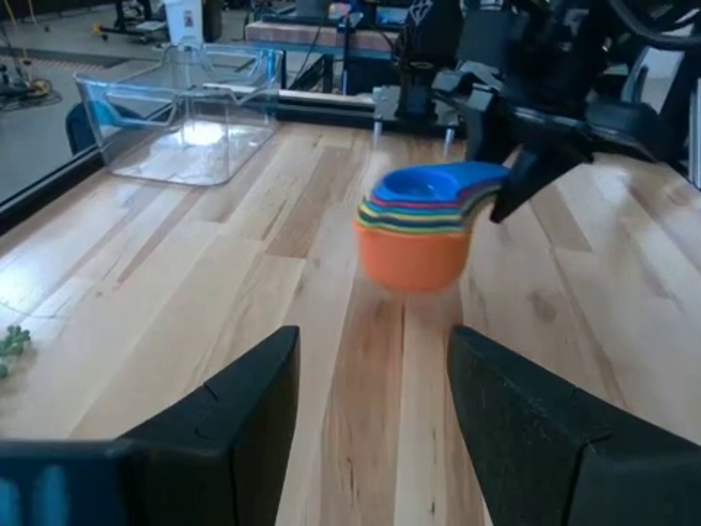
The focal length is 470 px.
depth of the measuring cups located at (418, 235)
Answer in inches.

Looks like 12.0 in.

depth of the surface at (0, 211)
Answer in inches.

Looks like 16.7 in.

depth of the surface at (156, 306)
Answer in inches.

Looks like 13.7 in.

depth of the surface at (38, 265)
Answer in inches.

Looks like 14.9 in.

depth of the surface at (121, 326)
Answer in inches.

Looks like 12.9 in.

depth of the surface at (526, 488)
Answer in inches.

Looks like 2.9 in.

